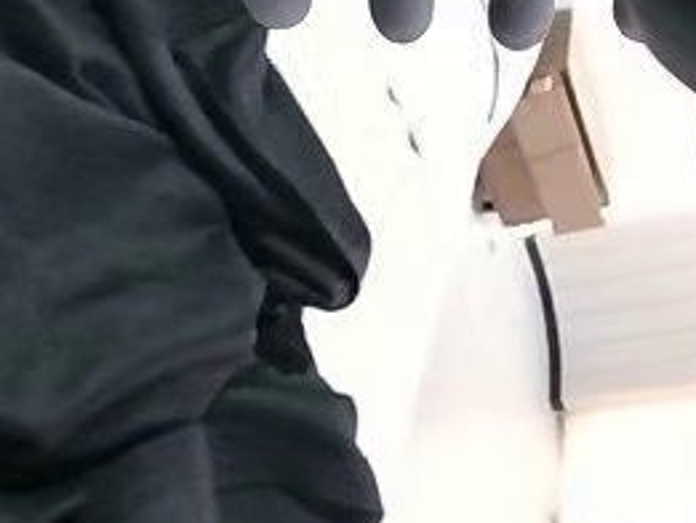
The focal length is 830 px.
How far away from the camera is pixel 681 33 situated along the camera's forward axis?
7.9 centimetres

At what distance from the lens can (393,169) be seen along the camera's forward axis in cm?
57.2

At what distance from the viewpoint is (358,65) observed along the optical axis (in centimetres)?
53.4

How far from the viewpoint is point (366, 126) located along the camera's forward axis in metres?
0.536
